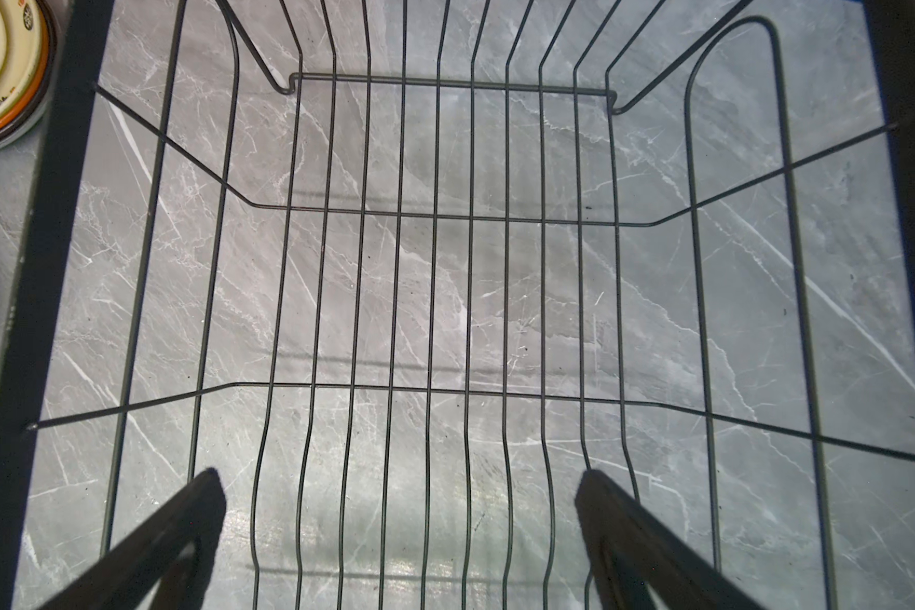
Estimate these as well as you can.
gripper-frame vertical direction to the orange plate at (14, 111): up
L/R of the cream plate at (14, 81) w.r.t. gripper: left
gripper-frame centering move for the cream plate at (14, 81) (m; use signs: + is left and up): (0.300, 0.101)
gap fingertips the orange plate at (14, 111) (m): 0.381
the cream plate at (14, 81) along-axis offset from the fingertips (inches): 9.9
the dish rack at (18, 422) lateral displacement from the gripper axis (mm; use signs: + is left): 125
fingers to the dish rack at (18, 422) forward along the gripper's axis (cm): 2.3
